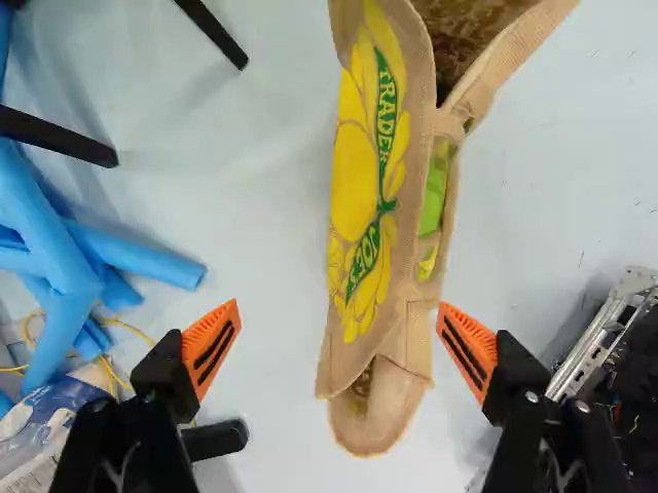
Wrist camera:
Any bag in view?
Yes.
